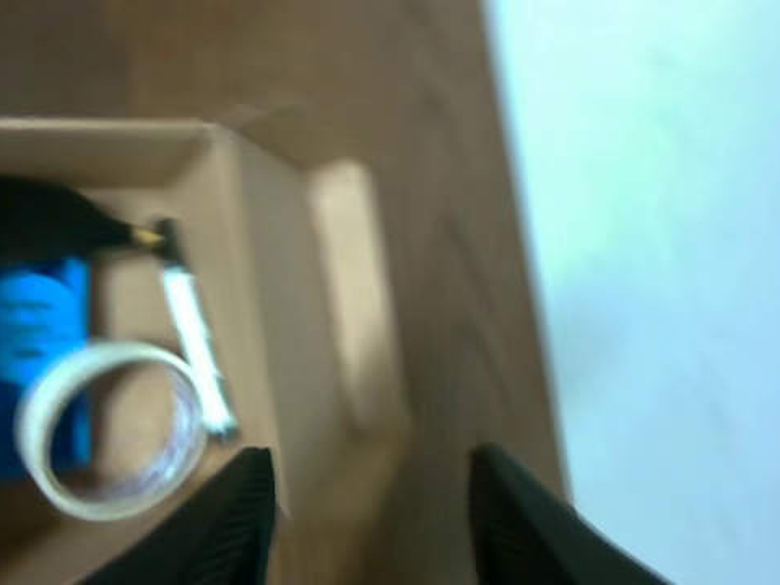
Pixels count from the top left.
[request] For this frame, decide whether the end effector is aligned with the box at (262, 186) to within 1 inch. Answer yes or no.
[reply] No.
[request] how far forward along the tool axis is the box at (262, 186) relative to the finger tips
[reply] 8.6 inches.
